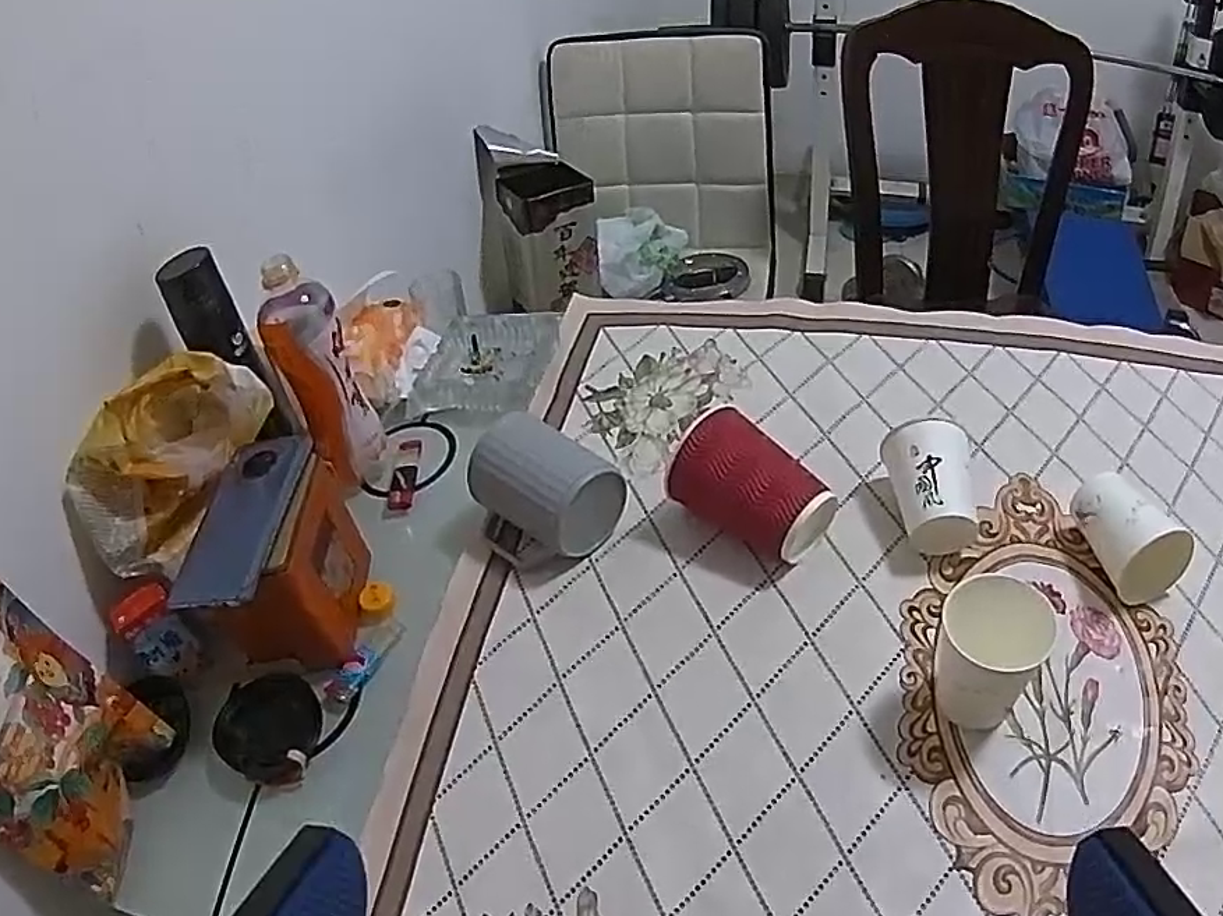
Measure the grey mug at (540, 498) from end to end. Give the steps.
True span: about 12.3 cm
Opposite edges: (471, 457), (607, 539)
Span in the image = sqrt((607 - 471)^2 + (539 - 457)^2) = 159 px
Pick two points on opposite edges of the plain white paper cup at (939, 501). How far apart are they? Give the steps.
True span: about 10.4 cm
Opposite edges: (919, 419), (952, 552)
Span in the image = sqrt((952 - 919)^2 + (552 - 419)^2) = 137 px
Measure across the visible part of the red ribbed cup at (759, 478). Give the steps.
True span: about 7.4 cm
Opposite edges: (725, 531), (780, 447)
Span in the image = sqrt((780 - 725)^2 + (531 - 447)^2) = 100 px
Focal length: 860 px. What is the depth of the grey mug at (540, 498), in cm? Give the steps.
Depth = focal length * true span / span in the image = 860 * 12.3 / 159 = 66.5 cm
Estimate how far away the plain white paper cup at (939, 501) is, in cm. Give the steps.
Depth = focal length * true span / span in the image = 860 * 10.4 / 137 = 65.3 cm
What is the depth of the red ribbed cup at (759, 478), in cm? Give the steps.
Depth = focal length * true span / span in the image = 860 * 7.4 / 100 = 63.6 cm
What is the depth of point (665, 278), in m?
1.417
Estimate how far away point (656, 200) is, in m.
1.484
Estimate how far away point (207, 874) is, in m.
0.509
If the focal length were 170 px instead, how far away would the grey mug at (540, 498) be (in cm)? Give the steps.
Depth = focal length * true span / span in the image = 170 * 12.3 / 159 = 13.2 cm
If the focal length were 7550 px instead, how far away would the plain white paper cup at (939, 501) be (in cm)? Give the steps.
Depth = focal length * true span / span in the image = 7550 * 10.4 / 137 = 573.1 cm
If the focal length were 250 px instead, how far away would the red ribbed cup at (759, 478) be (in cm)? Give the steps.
Depth = focal length * true span / span in the image = 250 * 7.4 / 100 = 18.5 cm
